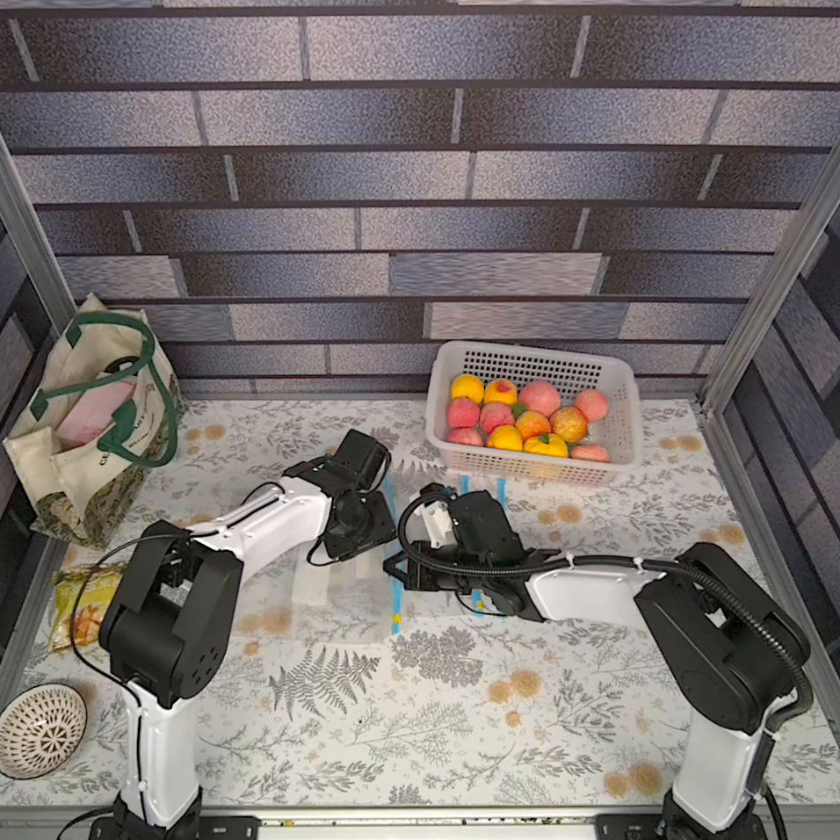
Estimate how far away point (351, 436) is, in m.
0.800
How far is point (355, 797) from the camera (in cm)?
79.5
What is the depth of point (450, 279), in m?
1.082
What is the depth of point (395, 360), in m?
1.220
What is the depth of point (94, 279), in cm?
107.2
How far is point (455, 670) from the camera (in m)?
0.899
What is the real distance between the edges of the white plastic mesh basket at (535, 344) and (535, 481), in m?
0.272
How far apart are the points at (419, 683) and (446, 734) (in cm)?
7.5
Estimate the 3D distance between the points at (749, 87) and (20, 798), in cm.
131.5
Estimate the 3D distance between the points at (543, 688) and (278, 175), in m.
0.830
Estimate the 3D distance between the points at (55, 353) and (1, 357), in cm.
7.4
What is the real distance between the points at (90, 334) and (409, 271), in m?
0.548
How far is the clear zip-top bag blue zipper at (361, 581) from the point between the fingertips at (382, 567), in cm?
6.2
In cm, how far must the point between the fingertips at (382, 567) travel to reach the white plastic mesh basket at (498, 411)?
37.3
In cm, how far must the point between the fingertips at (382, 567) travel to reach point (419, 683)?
16.8
